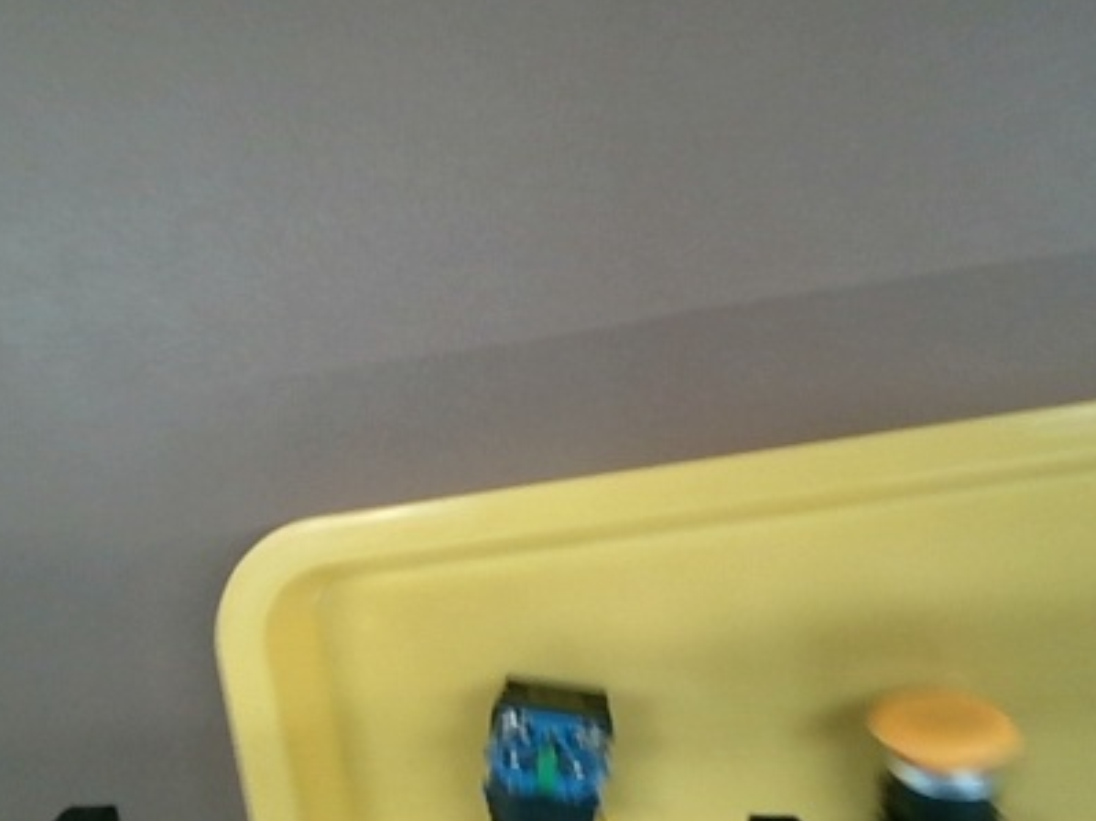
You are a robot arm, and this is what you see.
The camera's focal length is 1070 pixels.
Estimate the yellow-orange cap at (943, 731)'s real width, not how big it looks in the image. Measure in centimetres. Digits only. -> 4
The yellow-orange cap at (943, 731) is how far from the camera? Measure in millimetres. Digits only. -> 300
